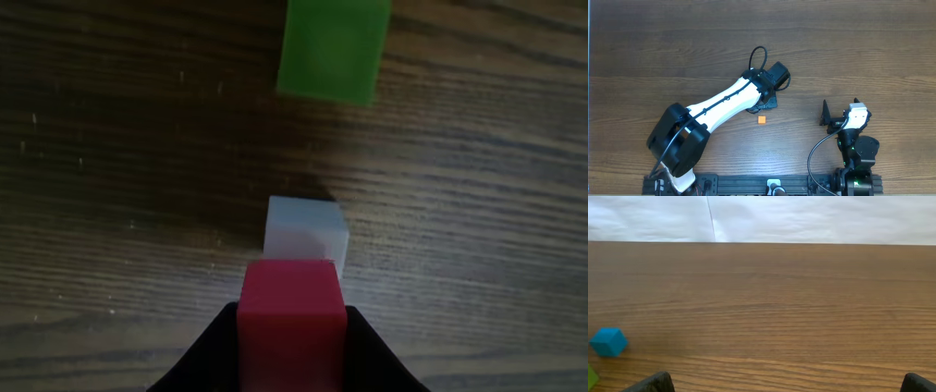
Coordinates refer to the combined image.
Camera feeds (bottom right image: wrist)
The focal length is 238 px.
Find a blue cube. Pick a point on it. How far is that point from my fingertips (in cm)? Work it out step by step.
Where the fingertips would meet: pixel (786, 385), depth ≈ 9.9 cm
Blue cube: pixel (608, 342), depth ≈ 29.9 cm
Ahead = object depth − fingertip depth = 29.9 − 9.9 = 20.0 cm
Right of the fingertips ≈ -22.5 cm
Down from the fingertips ≈ 0.7 cm
Total distance = √(ahead² + right² + down²) = √(20.0² + (-22.5)² + 0.7²) = 30.1 cm
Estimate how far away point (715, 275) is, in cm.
47.9
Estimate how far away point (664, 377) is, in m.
0.093
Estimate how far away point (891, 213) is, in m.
0.536
